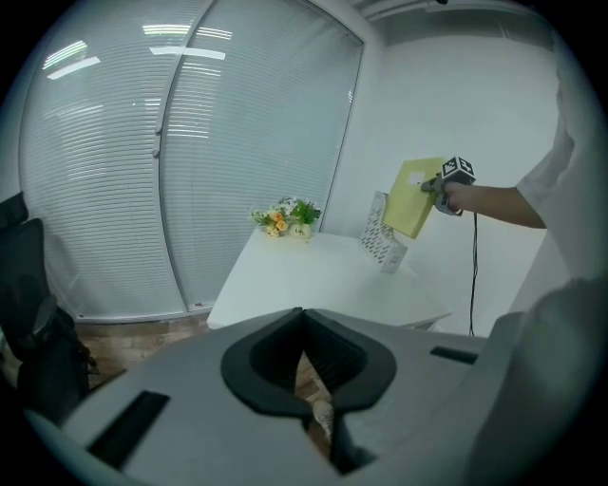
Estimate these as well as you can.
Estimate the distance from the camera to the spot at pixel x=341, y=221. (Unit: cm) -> ~122.8 centimeters.
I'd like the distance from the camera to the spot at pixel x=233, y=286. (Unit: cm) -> ~33.5 centimeters.
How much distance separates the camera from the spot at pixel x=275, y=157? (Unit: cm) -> ~77.0 centimeters.
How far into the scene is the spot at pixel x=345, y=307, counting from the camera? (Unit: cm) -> ~35.2 centimeters.
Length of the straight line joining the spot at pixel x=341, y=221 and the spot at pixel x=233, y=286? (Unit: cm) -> ~106.8 centimeters.
